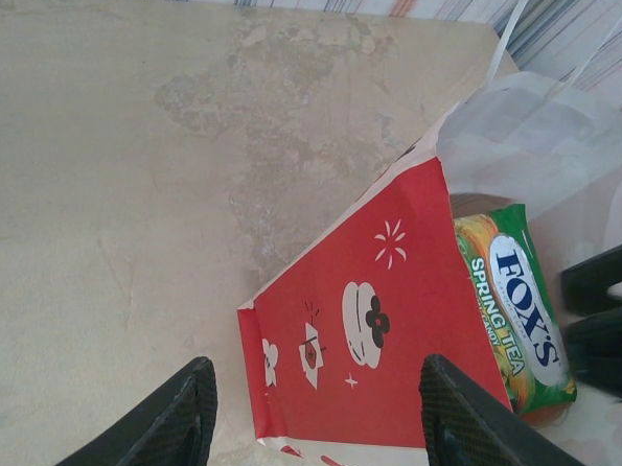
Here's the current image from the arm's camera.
<question>depth from camera for the point at [22, 382]
Options: 286 mm | 440 mm</question>
<answer>286 mm</answer>
<question>How far does the camera sit from the point at [24, 14]?
Options: 1671 mm | 403 mm | 1041 mm | 648 mm</question>
<answer>403 mm</answer>
<question>Next, the distance between the point at [361, 360] and the point at [531, 388].
Options: 116 mm | 75 mm</question>
<answer>116 mm</answer>
<question>From this vantage point, how far off is the point at [545, 285]?
Options: 128 mm | 272 mm | 579 mm | 1231 mm</question>
<answer>272 mm</answer>
<question>Of the point at [361, 360] and the point at [531, 388], which sits deeper in the scene?
Options: the point at [361, 360] | the point at [531, 388]</question>
<answer>the point at [531, 388]</answer>
<question>Does the point at [204, 309] appear deeper in the image than the point at [418, 12]?
Options: Yes | No</question>
<answer>No</answer>
<question>For the log: distance between the point at [204, 309] and the point at [24, 14]?
Options: 347 mm | 173 mm</question>
<answer>347 mm</answer>
